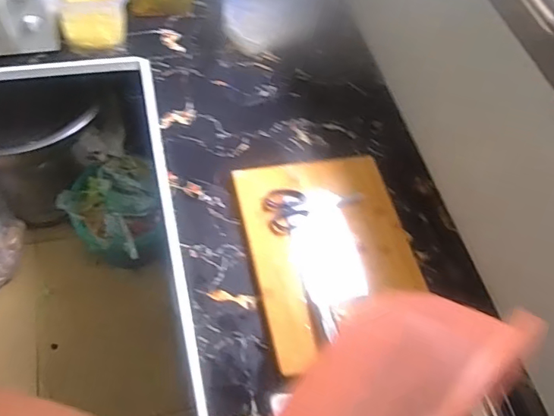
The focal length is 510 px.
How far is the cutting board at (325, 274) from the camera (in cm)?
88.7
